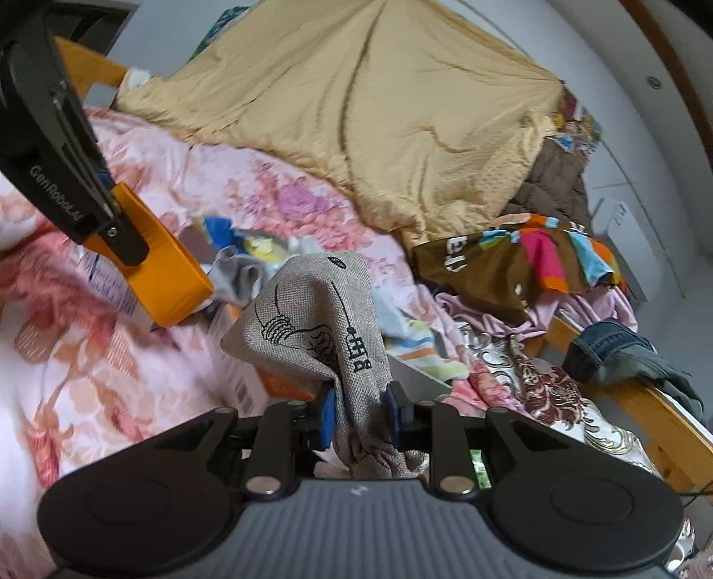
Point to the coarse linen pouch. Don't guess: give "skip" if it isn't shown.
(312, 330)

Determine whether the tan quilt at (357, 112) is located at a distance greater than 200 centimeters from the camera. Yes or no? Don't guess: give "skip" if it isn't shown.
No.

